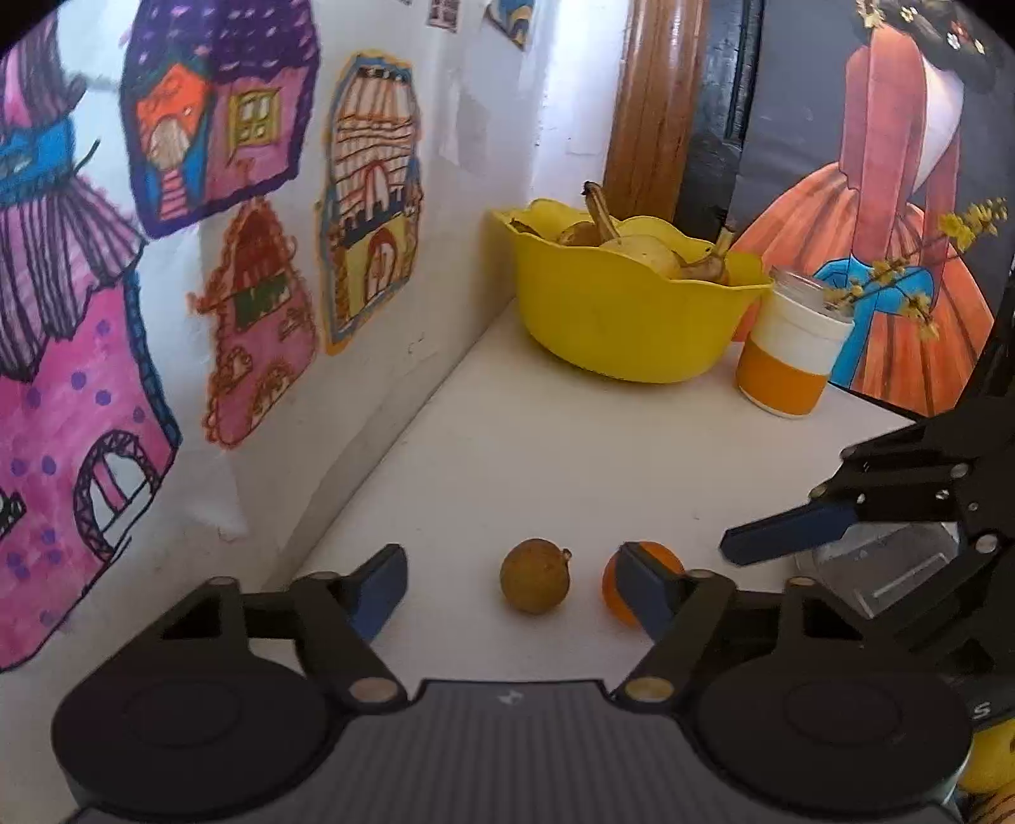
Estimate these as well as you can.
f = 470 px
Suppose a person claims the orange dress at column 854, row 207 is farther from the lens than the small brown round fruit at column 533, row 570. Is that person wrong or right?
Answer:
Right
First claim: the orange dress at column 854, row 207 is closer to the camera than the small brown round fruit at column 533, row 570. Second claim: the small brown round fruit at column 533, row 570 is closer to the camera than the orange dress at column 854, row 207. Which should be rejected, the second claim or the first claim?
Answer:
The first claim
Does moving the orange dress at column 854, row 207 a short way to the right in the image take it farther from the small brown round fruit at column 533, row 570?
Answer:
Yes
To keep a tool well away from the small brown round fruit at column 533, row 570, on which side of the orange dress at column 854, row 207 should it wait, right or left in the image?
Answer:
Right
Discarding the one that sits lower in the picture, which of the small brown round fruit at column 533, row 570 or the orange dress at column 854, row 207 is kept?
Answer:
The orange dress
